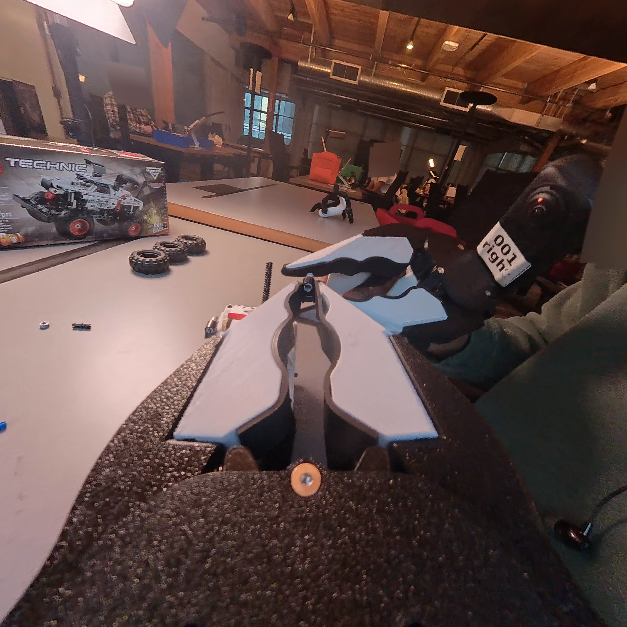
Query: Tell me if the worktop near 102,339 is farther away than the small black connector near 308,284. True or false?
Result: true
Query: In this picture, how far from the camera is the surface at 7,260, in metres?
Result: approximately 0.371 metres
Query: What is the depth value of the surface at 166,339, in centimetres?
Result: approximately 30.4 centimetres
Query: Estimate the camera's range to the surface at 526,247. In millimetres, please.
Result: approximately 171 millimetres
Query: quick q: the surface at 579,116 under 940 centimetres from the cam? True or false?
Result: true
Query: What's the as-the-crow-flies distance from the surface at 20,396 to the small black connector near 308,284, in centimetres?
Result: approximately 26.0 centimetres
